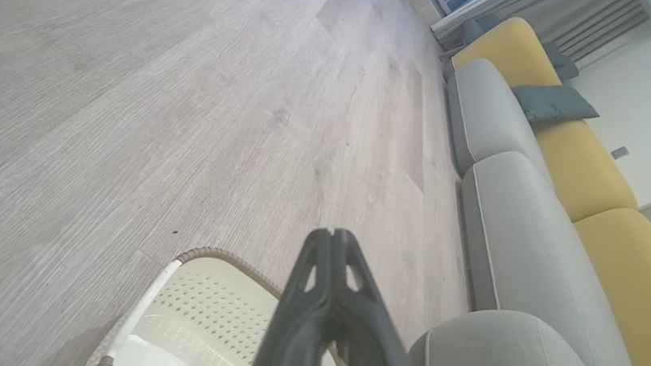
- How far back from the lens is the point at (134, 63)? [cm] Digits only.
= 73.6
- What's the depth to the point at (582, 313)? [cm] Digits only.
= 110.4
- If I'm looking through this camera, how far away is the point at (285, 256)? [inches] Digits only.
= 31.2
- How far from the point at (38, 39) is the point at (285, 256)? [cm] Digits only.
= 54.7
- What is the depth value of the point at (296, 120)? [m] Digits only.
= 1.082
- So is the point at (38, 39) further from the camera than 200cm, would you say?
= nope
